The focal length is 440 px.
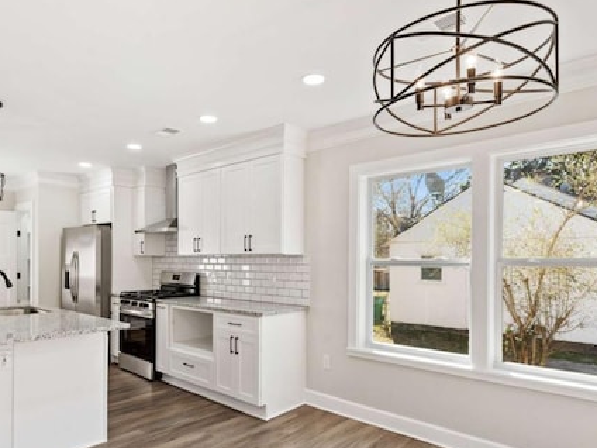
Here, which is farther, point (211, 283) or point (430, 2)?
point (211, 283)

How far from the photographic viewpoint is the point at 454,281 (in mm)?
3450

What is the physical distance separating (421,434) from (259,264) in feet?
6.91

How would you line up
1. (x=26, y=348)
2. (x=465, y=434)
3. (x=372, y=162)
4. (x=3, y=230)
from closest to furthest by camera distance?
(x=26, y=348)
(x=465, y=434)
(x=372, y=162)
(x=3, y=230)

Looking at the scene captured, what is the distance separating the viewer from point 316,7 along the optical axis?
211 centimetres

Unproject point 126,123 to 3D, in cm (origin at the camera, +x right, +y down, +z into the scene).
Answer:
(-149, -86, 369)

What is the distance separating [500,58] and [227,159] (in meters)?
2.52

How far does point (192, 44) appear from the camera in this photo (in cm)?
238

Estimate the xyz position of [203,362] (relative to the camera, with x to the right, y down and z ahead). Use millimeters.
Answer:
(-909, 1320, 4028)

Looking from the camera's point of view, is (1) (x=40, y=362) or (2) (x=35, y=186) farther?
(2) (x=35, y=186)

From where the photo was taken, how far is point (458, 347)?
339 centimetres

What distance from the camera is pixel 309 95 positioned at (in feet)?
10.5

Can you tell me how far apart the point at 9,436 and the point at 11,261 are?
14.2 feet

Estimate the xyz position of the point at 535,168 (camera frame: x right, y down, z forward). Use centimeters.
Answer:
(157, -36, 313)

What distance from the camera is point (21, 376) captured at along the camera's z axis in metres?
2.62

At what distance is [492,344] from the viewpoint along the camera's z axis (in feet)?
10.3

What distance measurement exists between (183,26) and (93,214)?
4.26 meters

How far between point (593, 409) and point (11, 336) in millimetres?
3474

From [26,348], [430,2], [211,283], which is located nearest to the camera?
[430,2]

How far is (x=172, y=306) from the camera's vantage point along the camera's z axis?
4.43m

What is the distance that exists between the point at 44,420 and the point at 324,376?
2.28 metres

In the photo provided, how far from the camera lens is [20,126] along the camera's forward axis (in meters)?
3.66
